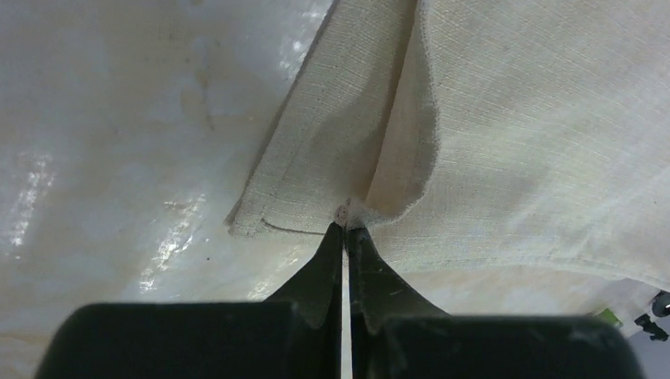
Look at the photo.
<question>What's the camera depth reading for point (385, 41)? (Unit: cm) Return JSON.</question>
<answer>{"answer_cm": 12}</answer>
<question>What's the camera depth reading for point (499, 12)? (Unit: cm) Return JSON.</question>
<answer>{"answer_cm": 13}</answer>
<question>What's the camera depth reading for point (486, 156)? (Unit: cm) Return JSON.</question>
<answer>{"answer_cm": 18}</answer>
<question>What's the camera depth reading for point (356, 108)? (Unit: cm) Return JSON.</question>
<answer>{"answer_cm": 14}</answer>
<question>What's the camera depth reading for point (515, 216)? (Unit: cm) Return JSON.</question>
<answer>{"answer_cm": 22}</answer>
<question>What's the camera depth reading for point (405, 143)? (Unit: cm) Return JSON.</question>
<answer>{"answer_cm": 15}</answer>
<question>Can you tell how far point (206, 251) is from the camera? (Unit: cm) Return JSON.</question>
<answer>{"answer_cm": 16}</answer>
